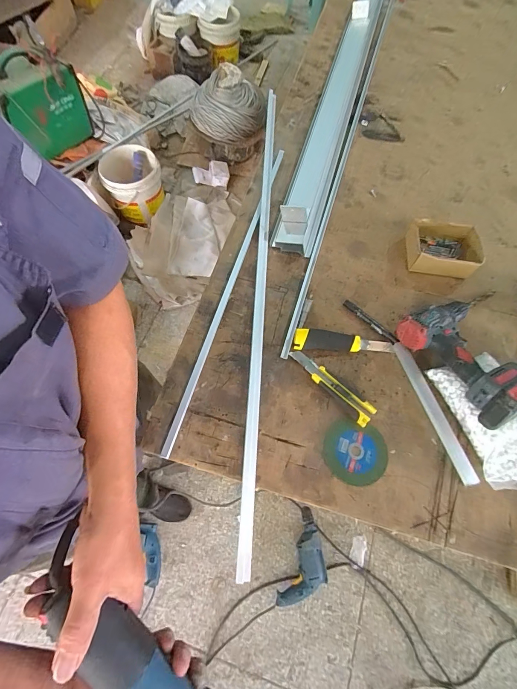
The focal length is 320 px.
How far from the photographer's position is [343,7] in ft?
3.620

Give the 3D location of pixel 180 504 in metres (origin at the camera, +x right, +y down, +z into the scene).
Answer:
(-0.299, 0.615, 1.226)

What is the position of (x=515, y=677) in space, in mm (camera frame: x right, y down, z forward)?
(872, 1128, 1082)

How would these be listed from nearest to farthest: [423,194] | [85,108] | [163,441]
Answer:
[163,441], [423,194], [85,108]

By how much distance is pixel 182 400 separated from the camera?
541mm

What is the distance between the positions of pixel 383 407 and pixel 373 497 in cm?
14.9

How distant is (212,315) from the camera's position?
0.612 metres

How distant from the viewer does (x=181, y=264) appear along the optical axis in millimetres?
1648

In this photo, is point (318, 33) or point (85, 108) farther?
point (85, 108)

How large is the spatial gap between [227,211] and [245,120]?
49.2 cm

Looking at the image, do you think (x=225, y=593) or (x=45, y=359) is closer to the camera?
(x=45, y=359)

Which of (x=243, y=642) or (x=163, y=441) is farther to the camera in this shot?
(x=243, y=642)

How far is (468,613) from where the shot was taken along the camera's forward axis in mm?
1143

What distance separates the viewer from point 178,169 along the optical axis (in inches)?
77.37

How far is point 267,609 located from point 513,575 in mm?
894

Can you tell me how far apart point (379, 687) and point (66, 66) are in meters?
2.691

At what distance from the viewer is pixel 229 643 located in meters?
1.085

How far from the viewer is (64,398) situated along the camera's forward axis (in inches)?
11.61

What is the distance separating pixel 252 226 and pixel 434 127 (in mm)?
637

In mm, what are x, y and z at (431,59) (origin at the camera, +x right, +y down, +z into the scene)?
(551, -907, 1015)

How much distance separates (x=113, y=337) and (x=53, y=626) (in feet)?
0.862

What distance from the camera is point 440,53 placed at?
103.5cm

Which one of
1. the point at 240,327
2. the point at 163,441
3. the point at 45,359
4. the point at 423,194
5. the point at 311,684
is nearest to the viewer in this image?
the point at 45,359
